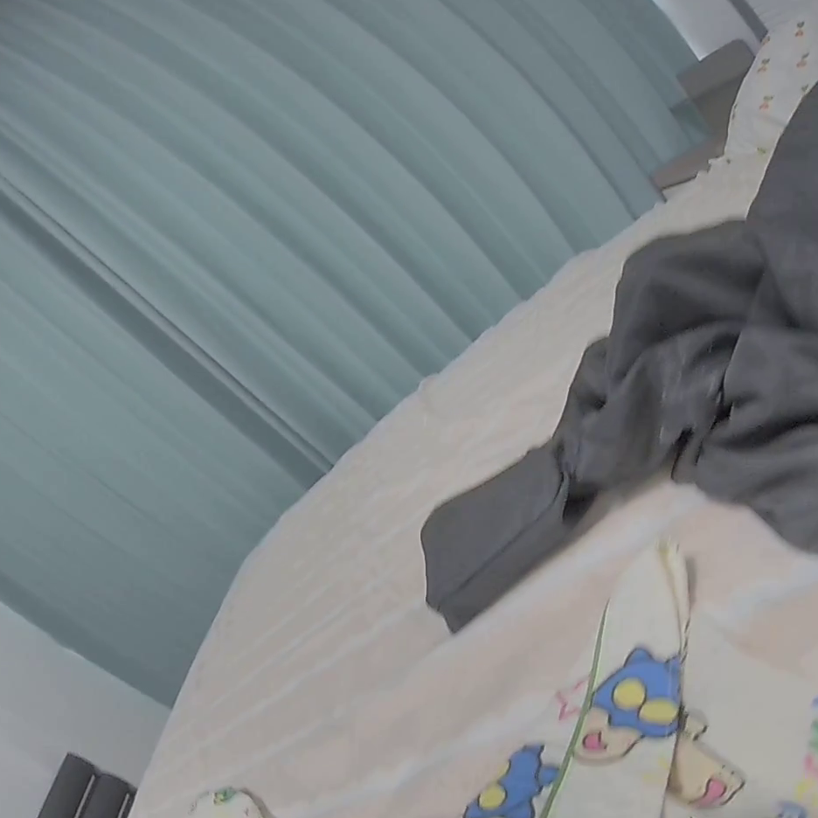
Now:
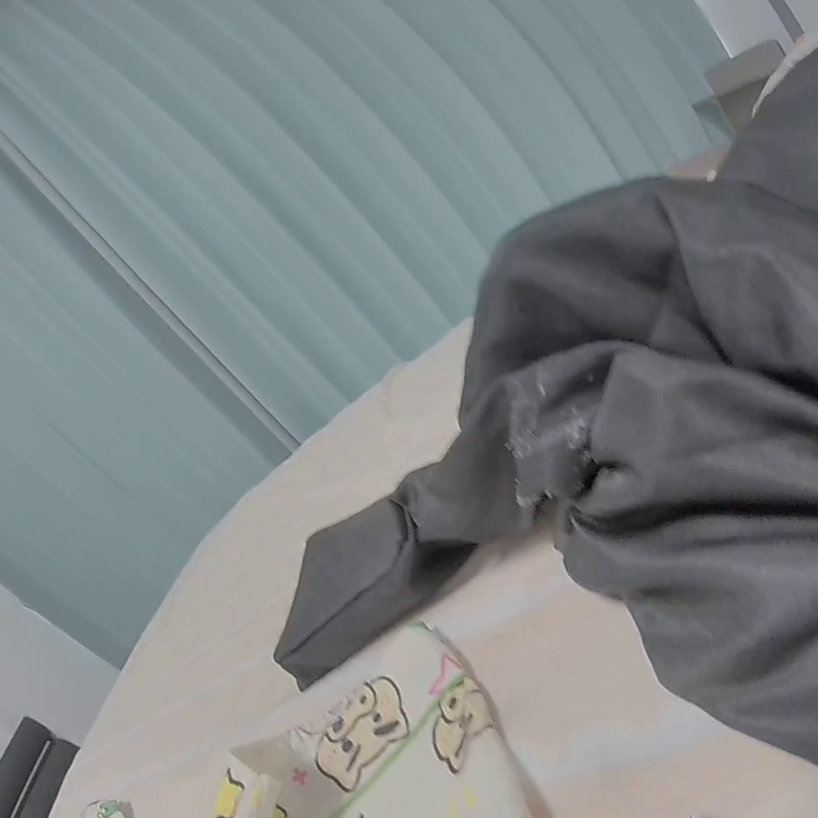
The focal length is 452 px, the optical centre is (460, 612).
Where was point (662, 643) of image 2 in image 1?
[785, 515]
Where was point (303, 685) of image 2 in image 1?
[455, 628]
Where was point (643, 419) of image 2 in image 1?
[763, 369]
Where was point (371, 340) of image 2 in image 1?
[389, 356]
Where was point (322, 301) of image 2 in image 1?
[342, 323]
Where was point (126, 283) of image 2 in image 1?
[146, 319]
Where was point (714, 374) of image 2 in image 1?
[804, 339]
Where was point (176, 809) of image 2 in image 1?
[317, 773]
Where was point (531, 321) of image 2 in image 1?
[662, 312]
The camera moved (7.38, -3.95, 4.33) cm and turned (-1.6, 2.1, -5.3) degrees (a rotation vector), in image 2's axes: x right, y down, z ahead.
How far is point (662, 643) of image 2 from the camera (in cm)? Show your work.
Same point in image 1: (785, 515)
Lens distortion: too large to triangulate
Estimated depth ≈ 11.4 cm
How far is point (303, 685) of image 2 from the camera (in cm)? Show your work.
Same point in image 1: (455, 628)
Lens distortion: small
Corrected for the turn = (455, 628) rotated by (1.6, -2.1, 5.3) degrees = (438, 614)
Shift in x = 438 - 303 = 135 px
Pixels from centre = 438 - 460 = -22 px
Depth = (focal length · move right - pixels from centre · move ahead) / shift = (452 · 7.38 - (-22) · 4.33) / 135 = (3335.76 - (-95.26)) / 135 = 3431.02 / 135 = 25.4 cm
